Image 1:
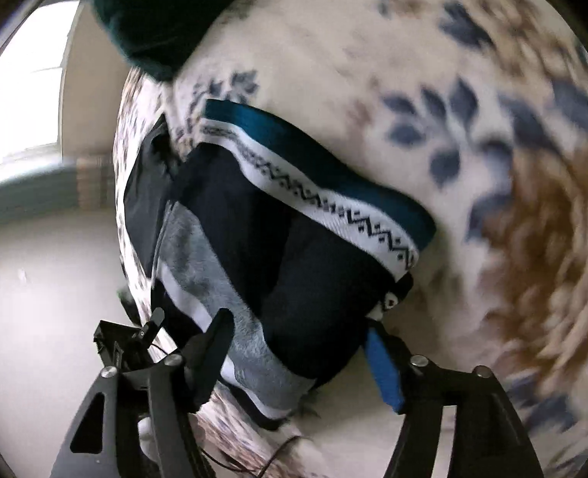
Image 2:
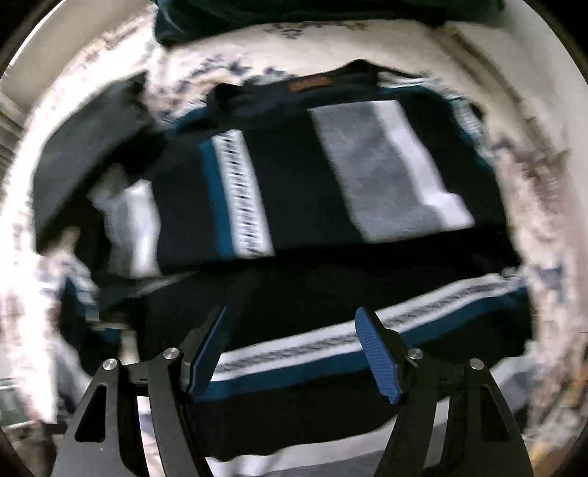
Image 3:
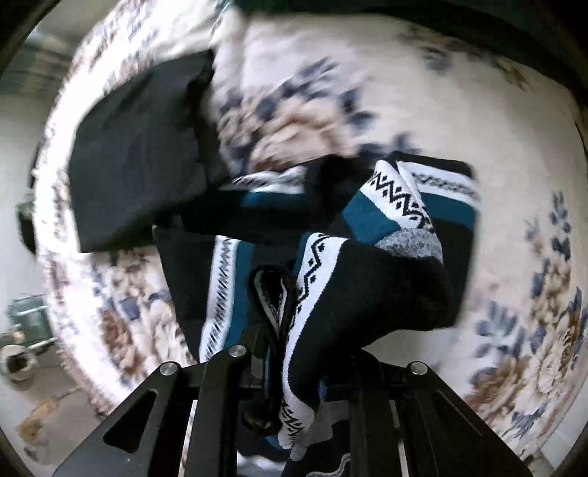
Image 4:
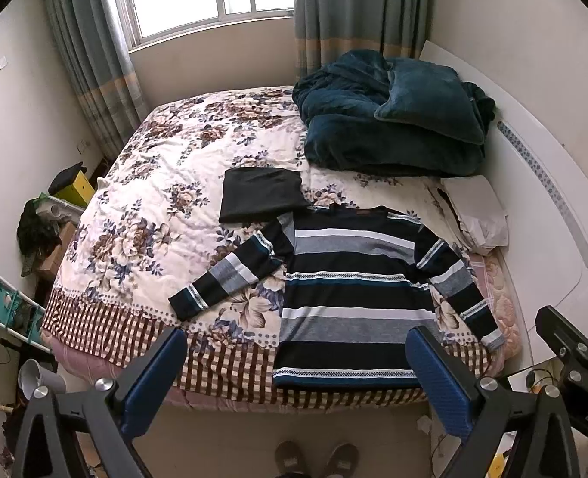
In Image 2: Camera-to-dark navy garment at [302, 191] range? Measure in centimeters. 18.3 cm
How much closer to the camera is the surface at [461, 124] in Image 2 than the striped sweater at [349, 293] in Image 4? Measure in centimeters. 47.1 cm
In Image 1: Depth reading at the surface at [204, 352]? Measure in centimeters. 7.7 cm
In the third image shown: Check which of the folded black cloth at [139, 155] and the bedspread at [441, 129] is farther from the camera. the folded black cloth
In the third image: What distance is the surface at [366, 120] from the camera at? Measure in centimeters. 17.7 cm
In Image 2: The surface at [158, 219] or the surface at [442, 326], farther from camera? the surface at [158, 219]
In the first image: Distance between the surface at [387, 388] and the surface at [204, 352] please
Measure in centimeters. 6.9 cm
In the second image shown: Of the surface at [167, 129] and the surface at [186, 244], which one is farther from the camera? the surface at [167, 129]
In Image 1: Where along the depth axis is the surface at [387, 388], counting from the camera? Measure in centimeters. 6.6 cm
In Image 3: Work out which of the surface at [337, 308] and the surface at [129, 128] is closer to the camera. the surface at [337, 308]
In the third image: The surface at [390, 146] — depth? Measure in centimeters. 17.5 cm
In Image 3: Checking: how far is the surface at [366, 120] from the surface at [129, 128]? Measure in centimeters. 28.1 cm
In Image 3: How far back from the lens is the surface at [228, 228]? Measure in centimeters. 19.6 cm
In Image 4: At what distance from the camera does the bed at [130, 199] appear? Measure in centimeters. 95.5 cm
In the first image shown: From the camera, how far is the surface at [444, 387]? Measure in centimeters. 5.2 cm
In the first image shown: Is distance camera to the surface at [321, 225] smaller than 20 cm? yes
